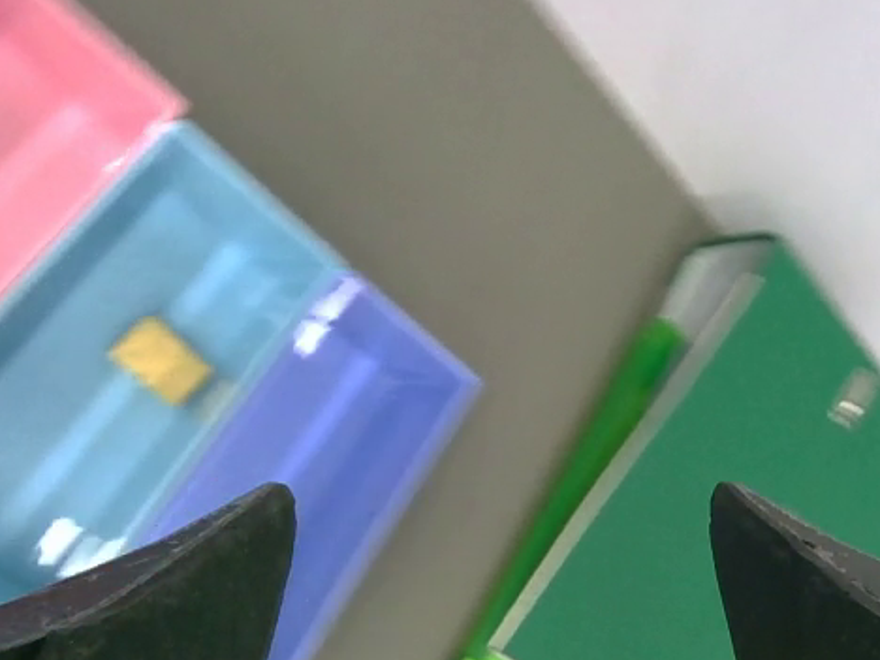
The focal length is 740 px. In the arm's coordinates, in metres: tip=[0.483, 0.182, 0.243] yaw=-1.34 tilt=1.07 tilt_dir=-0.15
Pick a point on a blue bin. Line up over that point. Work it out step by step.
Blue bin: at (49, 452)
Spot straight below the gripper: (231, 474)
Error right in the picture ≈ -0.069 m
Error up in the picture ≈ 0.009 m
Picture right, in the arm's axes = (cos(yaw), sin(yaw)) = (cos(-1.34), sin(-1.34)) = (0.229, -0.973)
Picture up, in the arm's axes = (-sin(yaw), cos(yaw)) = (0.973, 0.229)
Move = error right × picture right + error up × picture up = -0.069 × (0.229, -0.973) + 0.009 × (0.973, 0.229) = (-0.007, 0.069) m
New position = tip + move = (0.483, 0.182) + (-0.007, 0.069) = (0.476, 0.251) m
Distance to move = √((-0.007)² + 0.069²) = 0.069 m
Lined up to begin with (within 0.02 m)? 0.069 ≥ 0.02, so no
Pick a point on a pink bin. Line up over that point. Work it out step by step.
Pink bin: at (36, 108)
Spot straight below the gripper: (231, 474)
Error right in the picture ≈ -0.080 m
Error up in the picture ≈ 0.141 m
Picture right, in the arm's axes = (cos(yaw), sin(yaw)) = (cos(-1.34), sin(-1.34)) = (0.229, -0.973)
Picture up, in the arm's axes = (-sin(yaw), cos(yaw)) = (0.973, 0.229)
Move = error right × picture right + error up × picture up = -0.080 × (0.229, -0.973) + 0.141 × (0.973, 0.229) = (0.119, 0.110) m
New position = tip + move = (0.483, 0.182) + (0.119, 0.110) = (0.602, 0.292) m
Distance to move = √(0.119² + 0.110²) = 0.162 m
Lined up to begin with (within 0.02 m)? 0.162 ≥ 0.02, so no
